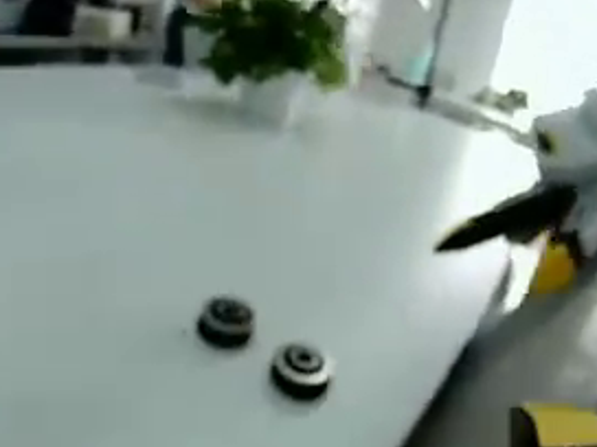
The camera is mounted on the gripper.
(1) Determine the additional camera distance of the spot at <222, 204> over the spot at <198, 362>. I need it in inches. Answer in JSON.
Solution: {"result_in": 9.9}
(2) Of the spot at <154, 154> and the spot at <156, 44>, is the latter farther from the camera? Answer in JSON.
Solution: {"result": true}
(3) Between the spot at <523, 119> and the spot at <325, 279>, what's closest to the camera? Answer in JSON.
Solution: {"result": "spot at <325, 279>"}
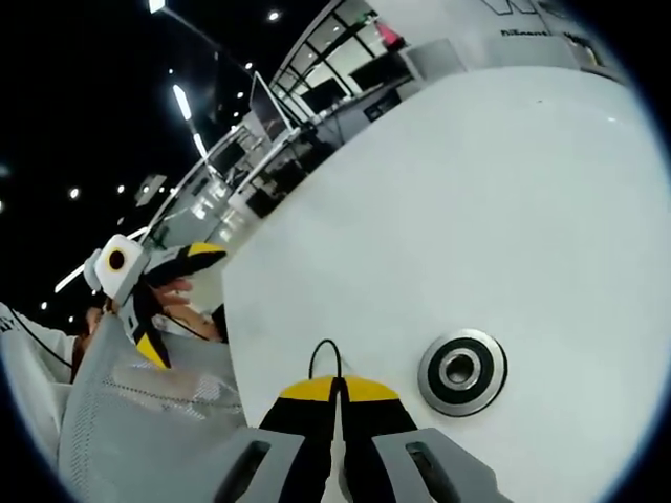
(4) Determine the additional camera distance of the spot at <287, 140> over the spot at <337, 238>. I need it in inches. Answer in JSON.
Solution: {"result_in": 11.9}
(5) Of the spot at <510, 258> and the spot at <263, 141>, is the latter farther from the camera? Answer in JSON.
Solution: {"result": true}
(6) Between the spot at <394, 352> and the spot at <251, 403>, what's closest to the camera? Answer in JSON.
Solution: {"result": "spot at <394, 352>"}
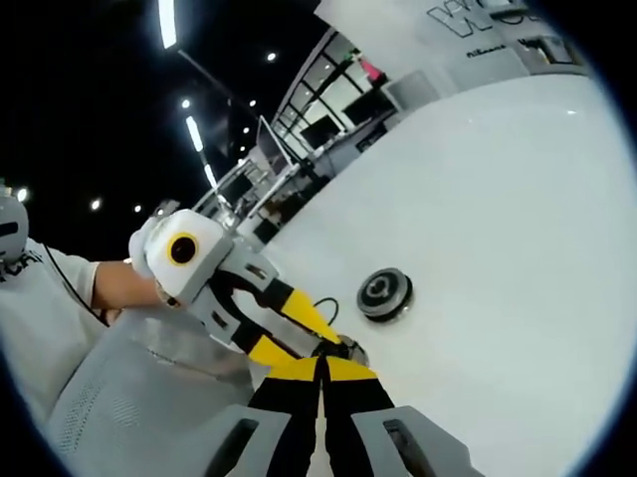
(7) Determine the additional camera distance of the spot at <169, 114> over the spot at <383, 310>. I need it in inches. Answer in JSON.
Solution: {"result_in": 70.5}
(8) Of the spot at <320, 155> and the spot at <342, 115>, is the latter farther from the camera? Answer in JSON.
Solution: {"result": true}
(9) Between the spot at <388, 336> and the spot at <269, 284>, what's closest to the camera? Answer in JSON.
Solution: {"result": "spot at <388, 336>"}
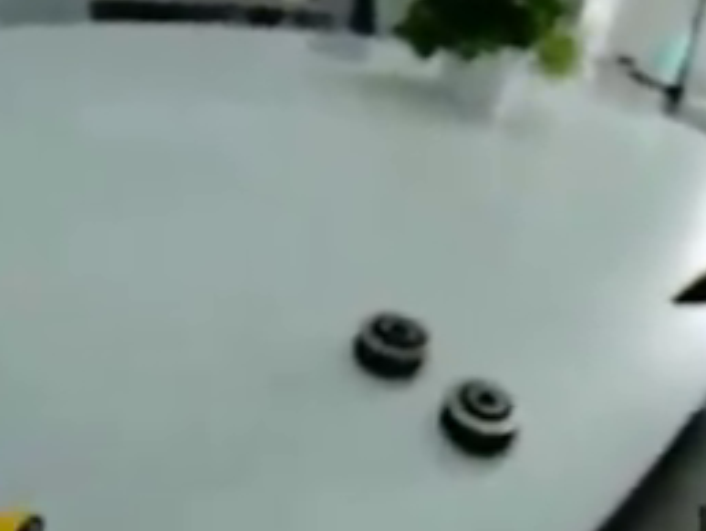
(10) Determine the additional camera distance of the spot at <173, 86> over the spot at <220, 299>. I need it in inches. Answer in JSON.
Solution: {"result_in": 15.2}
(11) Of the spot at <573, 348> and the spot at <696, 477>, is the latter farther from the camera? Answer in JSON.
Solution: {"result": false}
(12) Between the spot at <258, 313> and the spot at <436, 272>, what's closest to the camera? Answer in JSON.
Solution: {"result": "spot at <258, 313>"}
